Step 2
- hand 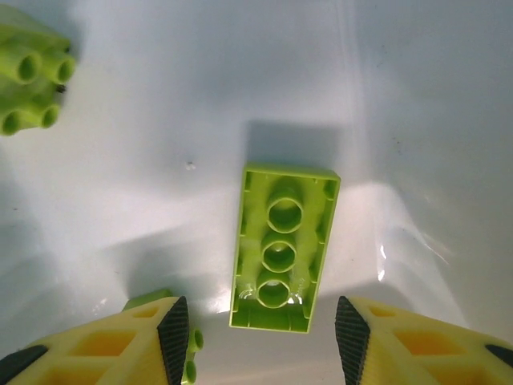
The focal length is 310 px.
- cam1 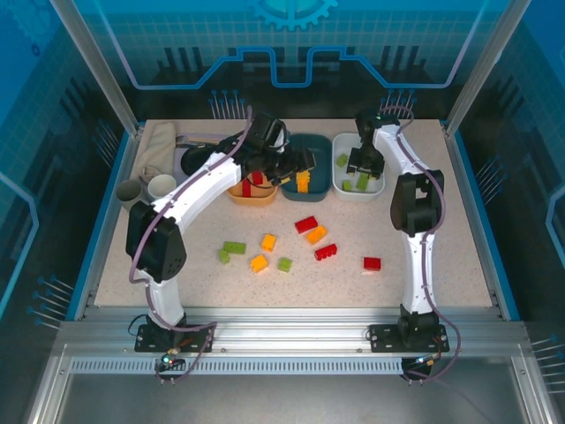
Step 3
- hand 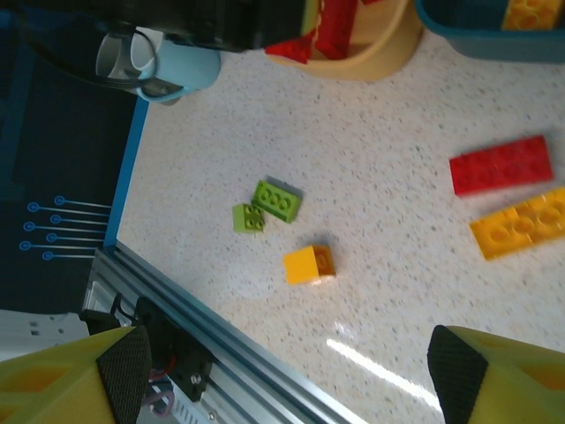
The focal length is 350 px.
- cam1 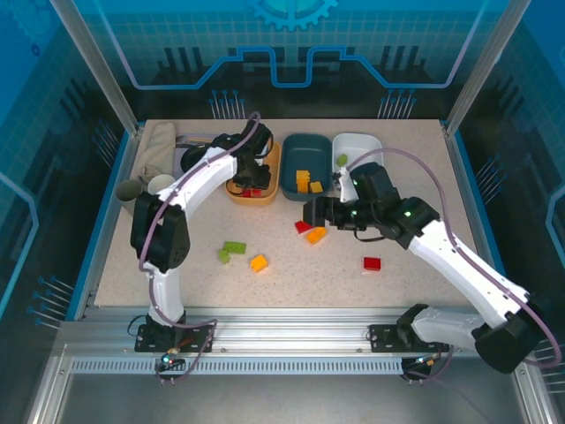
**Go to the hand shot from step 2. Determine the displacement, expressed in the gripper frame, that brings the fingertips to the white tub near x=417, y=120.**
5.3 centimeters right, 4.8 centimeters up, 3.9 centimeters forward

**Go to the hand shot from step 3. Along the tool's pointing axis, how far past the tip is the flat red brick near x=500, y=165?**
17.7 centimeters

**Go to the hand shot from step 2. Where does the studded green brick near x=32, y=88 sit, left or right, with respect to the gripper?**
Left

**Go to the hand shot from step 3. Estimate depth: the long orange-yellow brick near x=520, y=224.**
24.1 centimeters

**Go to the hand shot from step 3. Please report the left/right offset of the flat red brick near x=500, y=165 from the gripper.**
15.9 centimeters right

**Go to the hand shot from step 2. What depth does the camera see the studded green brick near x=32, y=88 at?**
9.1 centimeters

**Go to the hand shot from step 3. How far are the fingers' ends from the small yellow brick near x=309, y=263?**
24.7 centimeters

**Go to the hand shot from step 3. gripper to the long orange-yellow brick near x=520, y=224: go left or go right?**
Right

